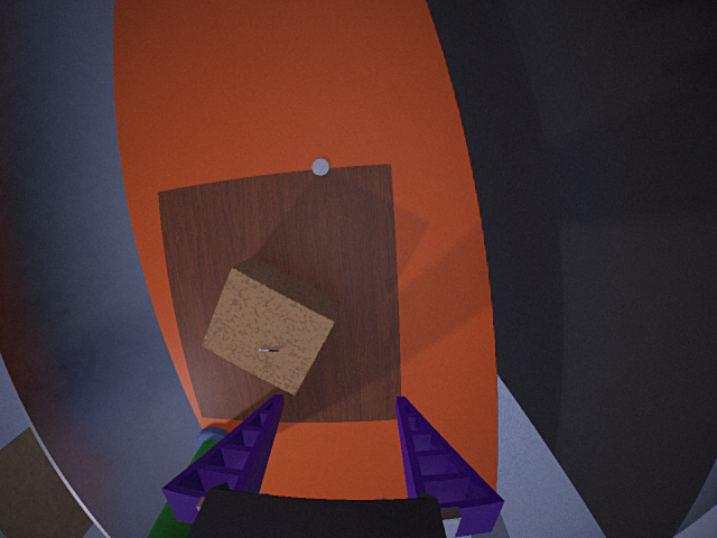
Does point <579, 272> lie farther from the camera than the box @ <270, 323>? Return JSON.
Answer:
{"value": true}
The coin @ <320, 167> is how far from the camera, in centimetres? Return JSON.
Answer:
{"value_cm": 44.7}
What's the distance to point <553, 261> from the camera position, in centimetres? Return JSON.
Answer:
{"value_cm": 61.0}
Give me the range from the camera to point <118, 104>. (Unit: centimetres) Return JSON.
Answer:
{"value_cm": 42.9}
Say how far the box @ <270, 323> is from point <335, 348>. (Unit: centimetres) Return JSON.
Answer:
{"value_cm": 13.3}
which is nearer, point <501, 221> or point <615, 467>
Return JSON.
Answer:
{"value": "point <615, 467>"}
How much distance separates the camera from point <368, 230>, in centimetres? Return JSON.
Answer:
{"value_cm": 46.5}
Need depth of point <335, 348> from the camera. (Unit: centimetres) Return JSON.
Answer:
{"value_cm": 50.0}
